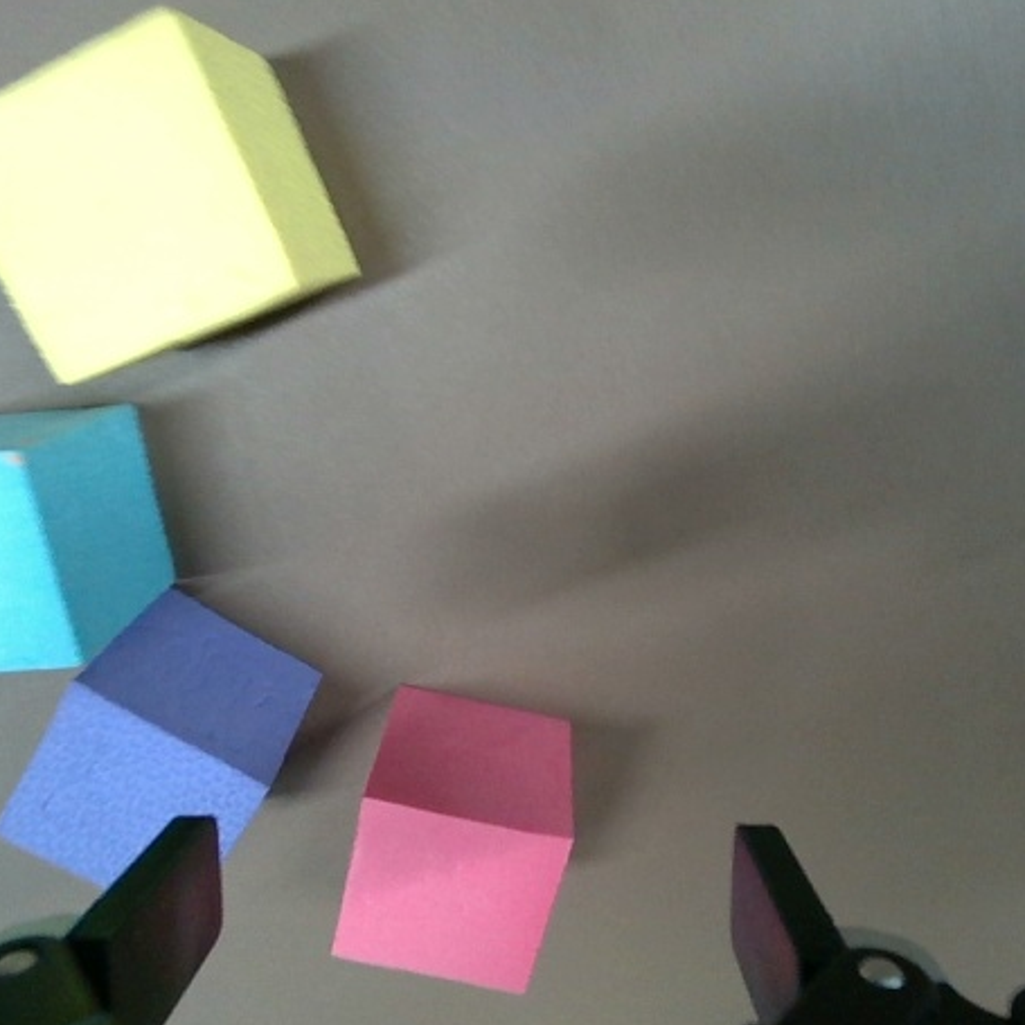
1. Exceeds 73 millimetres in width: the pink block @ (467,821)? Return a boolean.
false
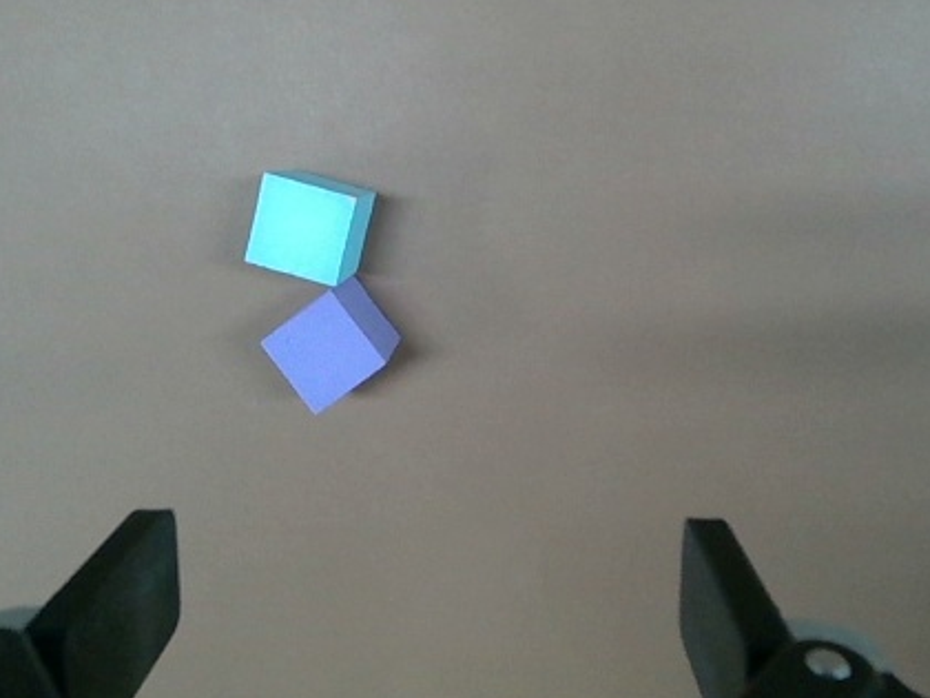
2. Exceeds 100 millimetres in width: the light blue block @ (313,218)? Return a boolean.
false
